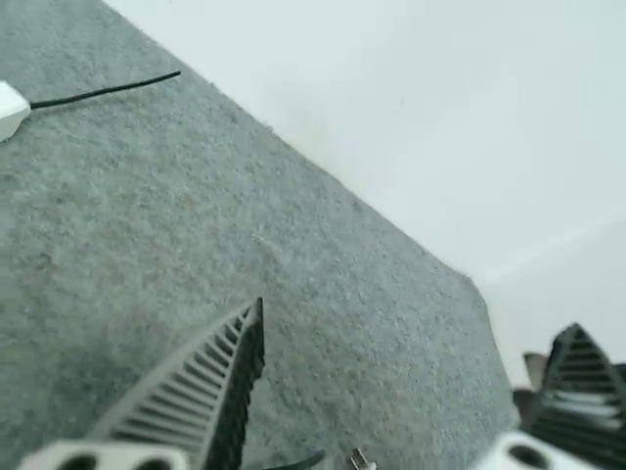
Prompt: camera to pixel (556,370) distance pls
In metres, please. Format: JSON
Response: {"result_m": 0.091}

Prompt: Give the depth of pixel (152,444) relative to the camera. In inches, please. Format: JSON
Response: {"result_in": 3.1}

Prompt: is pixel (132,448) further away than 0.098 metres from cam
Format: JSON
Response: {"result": false}

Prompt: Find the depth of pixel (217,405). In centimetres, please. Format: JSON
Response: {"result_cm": 8.8}

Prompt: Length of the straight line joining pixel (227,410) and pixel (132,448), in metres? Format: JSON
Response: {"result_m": 0.020}

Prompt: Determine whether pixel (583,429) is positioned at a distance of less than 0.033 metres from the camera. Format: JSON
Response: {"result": false}

